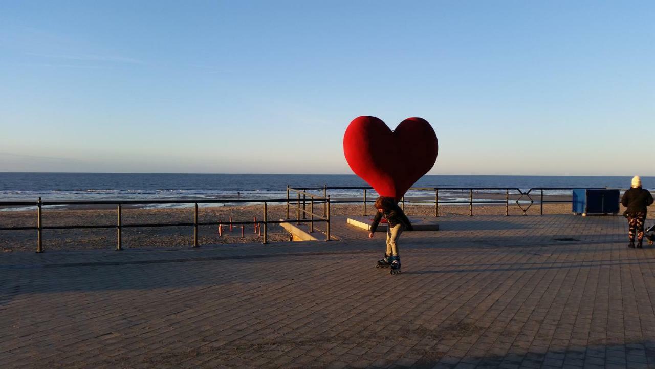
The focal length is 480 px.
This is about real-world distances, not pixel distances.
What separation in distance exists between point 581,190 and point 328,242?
12032 mm

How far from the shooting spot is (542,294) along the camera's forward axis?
20.8 ft

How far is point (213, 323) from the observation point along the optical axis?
16.6 ft

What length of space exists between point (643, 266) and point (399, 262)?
4.43 metres

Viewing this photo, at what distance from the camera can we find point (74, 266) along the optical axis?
8.02 m

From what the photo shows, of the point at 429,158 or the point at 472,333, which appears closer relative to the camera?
the point at 472,333

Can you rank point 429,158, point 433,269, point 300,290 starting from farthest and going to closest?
point 429,158 > point 433,269 > point 300,290

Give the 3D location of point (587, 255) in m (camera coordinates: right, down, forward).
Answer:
(5.11, 1.40, 9.45)

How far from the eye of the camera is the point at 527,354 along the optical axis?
4168 mm

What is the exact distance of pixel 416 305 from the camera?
5.79 meters

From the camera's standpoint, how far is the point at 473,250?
1000 centimetres

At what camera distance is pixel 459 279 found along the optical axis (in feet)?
23.8

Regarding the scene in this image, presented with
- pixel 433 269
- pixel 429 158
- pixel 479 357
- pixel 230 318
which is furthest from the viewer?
pixel 429 158

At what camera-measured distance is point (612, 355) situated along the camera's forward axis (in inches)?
163

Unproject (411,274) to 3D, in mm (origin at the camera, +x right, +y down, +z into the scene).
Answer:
(1327, 1424, 7625)

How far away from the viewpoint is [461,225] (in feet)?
48.0

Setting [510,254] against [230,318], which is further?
[510,254]

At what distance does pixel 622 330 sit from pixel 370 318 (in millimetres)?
2536

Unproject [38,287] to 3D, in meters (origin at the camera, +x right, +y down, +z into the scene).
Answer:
(-3.94, 1.40, 6.55)

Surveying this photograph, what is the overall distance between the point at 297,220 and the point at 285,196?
42.3 metres

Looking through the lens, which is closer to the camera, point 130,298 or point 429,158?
point 130,298

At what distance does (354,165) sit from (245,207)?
26.3 metres

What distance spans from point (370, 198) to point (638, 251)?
3966cm
